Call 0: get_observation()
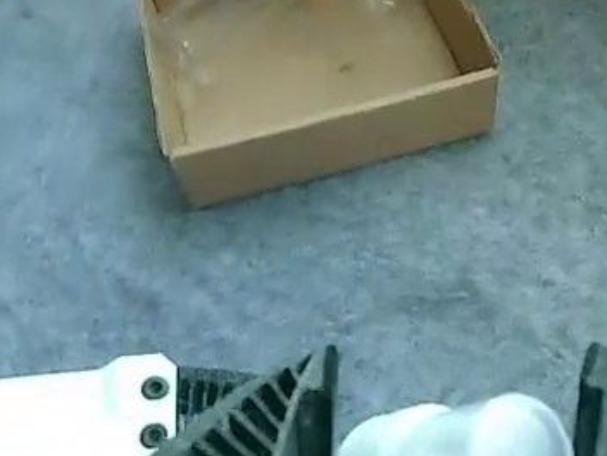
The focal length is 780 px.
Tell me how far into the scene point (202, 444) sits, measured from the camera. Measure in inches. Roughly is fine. 4
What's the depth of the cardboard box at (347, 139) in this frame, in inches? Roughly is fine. 14
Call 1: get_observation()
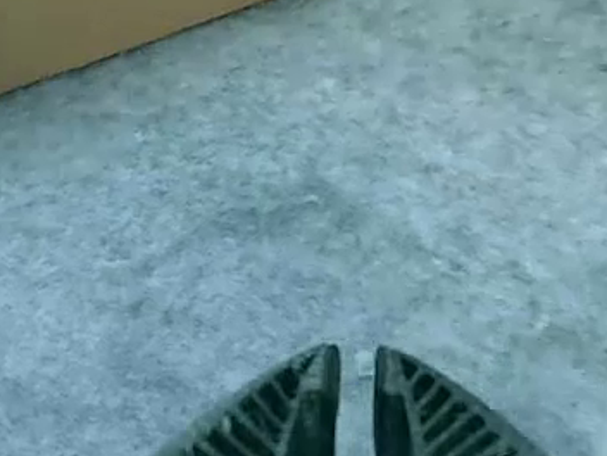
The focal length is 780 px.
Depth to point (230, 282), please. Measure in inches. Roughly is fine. 9
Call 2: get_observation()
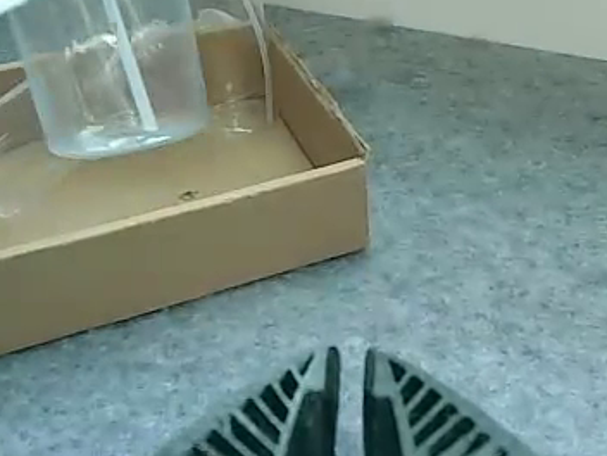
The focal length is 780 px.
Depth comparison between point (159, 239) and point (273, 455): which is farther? point (159, 239)
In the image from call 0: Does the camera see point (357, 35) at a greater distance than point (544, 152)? yes
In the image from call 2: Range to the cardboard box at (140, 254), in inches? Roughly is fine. 11
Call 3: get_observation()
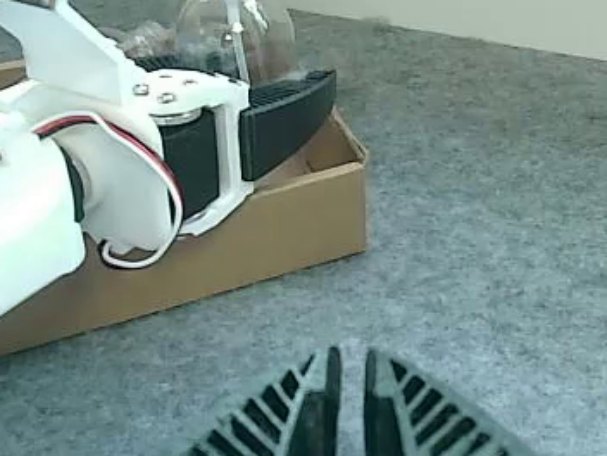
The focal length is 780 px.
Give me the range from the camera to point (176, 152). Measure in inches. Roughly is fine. 9
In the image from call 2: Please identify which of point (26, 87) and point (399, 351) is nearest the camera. point (399, 351)
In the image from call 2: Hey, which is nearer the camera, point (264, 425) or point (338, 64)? point (264, 425)
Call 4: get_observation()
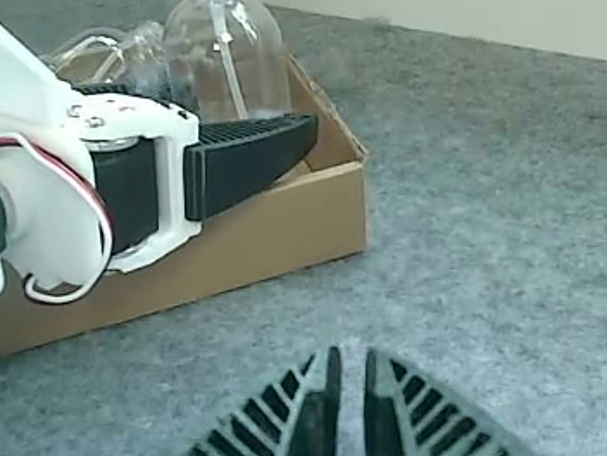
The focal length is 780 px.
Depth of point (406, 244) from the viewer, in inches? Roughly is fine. 12
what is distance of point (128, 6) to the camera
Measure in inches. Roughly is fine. 21
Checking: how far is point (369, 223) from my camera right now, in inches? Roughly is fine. 13
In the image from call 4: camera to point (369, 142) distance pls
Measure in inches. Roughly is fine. 15
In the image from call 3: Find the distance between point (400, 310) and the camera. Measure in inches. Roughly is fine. 11
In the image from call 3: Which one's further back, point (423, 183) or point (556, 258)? point (423, 183)
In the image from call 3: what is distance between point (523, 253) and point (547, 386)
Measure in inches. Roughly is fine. 3
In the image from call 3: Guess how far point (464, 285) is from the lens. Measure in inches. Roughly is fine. 11
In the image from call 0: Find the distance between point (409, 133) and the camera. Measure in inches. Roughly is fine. 14
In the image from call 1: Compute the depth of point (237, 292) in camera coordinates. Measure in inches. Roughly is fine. 9
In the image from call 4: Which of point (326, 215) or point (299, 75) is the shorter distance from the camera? point (326, 215)
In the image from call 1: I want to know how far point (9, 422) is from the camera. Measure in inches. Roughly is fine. 8
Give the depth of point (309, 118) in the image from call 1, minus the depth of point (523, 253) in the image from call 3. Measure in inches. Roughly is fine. -2
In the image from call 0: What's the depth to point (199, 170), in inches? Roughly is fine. 14
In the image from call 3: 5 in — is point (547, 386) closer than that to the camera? no
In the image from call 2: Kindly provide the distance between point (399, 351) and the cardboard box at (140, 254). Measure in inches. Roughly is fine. 4
